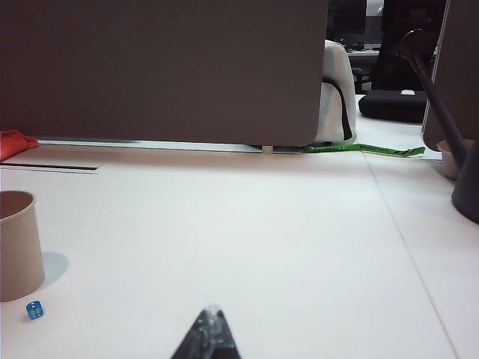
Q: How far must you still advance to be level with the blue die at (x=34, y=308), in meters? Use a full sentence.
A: In the pointing direction, the distance still to close between the jaws and the blue die at (x=34, y=308) is 0.140 m.
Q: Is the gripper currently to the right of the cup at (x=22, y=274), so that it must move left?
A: Yes
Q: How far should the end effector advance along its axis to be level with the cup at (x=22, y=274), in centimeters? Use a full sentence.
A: The fingertips would draw even with the cup at (x=22, y=274) after a forward move of 17.1 cm.
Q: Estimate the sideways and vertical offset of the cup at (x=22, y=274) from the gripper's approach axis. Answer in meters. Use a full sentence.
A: In the gripper's own frame, pointing the fingers straight at the cup at (x=22, y=274) calls for a shift of 0.213 m left and 0.176 m down.
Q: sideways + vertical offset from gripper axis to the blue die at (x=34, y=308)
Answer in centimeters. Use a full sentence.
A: The alignment correction needed for the blue die at (x=34, y=308) in the gripper's own frame is 18.8 cm left and 18.6 cm down.
